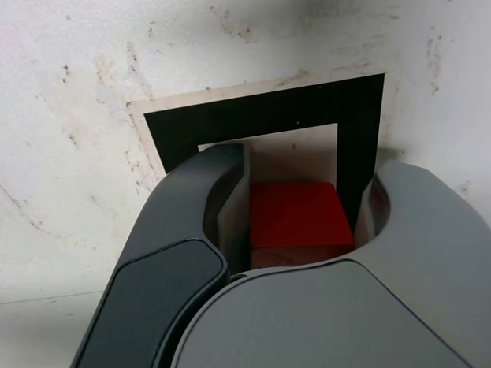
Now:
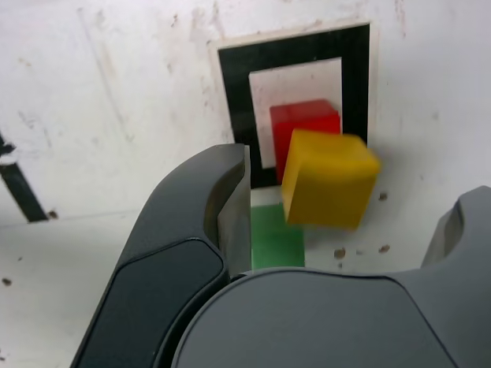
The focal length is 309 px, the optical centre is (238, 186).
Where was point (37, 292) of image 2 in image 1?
out of view
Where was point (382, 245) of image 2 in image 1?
hidden
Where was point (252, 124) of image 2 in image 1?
hidden
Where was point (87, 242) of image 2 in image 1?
[13, 326]
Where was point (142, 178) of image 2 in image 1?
[66, 265]
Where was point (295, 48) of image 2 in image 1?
[267, 110]
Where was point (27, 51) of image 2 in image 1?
out of view
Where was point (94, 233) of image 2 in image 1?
[20, 318]
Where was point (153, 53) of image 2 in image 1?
[42, 121]
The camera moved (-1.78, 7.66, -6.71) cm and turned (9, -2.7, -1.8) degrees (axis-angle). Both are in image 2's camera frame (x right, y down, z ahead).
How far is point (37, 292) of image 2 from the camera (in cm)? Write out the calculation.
Match in image 1: out of view, so can't triangulate
Depth by eye ≈ 30.1 cm
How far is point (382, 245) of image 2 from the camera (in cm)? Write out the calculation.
Match in image 1: hidden, so can't triangulate
Depth by eye ≈ 26.2 cm
